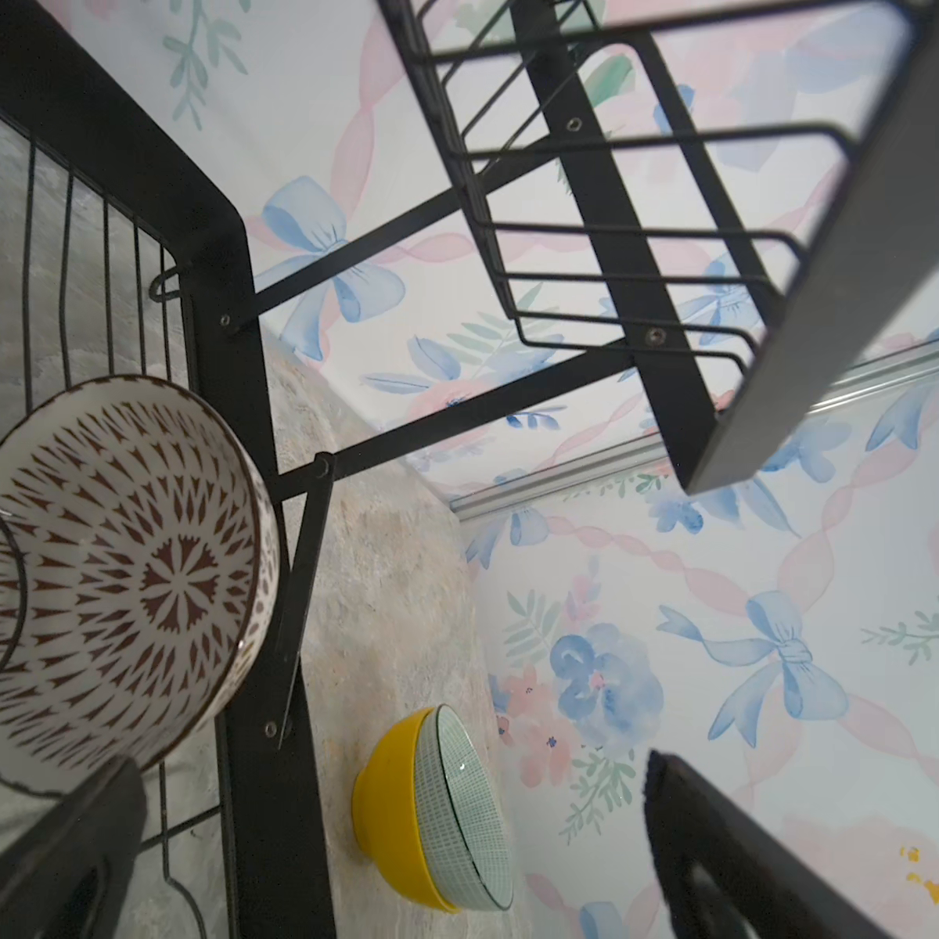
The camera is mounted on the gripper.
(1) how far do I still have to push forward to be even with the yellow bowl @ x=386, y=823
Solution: 12.7 cm.
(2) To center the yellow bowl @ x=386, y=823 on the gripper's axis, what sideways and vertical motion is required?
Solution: Left by 0.7 cm, down by 22.1 cm.
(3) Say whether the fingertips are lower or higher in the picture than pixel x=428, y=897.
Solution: Higher.
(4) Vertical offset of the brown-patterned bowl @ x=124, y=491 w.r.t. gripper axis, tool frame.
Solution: Up by 0.4 cm.
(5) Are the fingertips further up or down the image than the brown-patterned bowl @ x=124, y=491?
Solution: Down.
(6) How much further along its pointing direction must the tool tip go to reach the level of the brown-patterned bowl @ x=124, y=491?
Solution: 9.5 cm.
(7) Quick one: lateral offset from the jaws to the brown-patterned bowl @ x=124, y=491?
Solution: Left by 9.3 cm.
